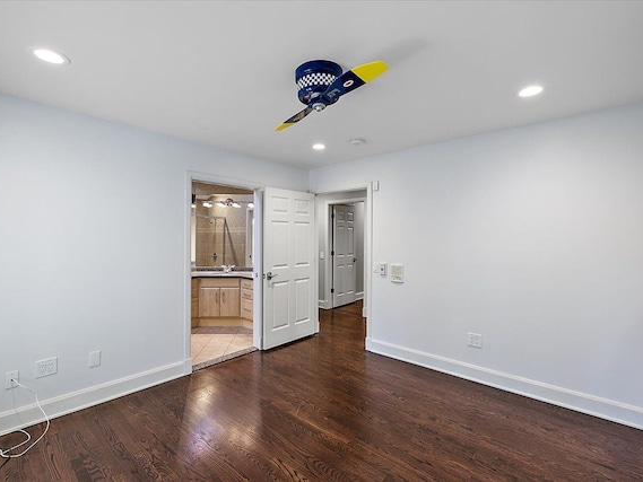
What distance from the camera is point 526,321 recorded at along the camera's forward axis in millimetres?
2891

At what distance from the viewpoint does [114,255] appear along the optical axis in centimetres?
266

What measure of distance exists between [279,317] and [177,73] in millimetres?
3005

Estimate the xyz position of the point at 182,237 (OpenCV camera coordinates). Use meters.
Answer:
(-1.45, -0.04, 3.12)

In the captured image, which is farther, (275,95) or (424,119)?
(424,119)

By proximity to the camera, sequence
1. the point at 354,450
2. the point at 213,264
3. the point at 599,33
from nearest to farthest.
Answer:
the point at 599,33 < the point at 354,450 < the point at 213,264

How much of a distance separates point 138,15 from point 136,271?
2.13 meters

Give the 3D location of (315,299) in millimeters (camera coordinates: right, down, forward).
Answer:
(-92, 872, 4555)

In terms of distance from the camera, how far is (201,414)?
7.90ft

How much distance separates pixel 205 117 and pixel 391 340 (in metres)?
3.14

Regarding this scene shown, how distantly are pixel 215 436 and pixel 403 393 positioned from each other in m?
1.67

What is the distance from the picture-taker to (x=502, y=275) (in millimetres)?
3012

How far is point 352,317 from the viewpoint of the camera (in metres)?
5.53

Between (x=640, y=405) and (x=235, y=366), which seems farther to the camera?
(x=235, y=366)

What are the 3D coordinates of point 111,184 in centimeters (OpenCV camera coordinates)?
(-186, -50, 263)

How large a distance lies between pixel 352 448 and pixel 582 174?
2821 mm

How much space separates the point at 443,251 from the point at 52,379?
12.2 feet

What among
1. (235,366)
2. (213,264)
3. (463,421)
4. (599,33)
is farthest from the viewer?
(213,264)

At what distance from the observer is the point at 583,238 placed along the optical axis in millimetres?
2627

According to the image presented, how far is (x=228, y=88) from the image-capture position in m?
2.09

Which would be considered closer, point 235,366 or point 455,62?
point 455,62

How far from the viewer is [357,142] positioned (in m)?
3.33

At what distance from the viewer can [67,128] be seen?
7.81ft
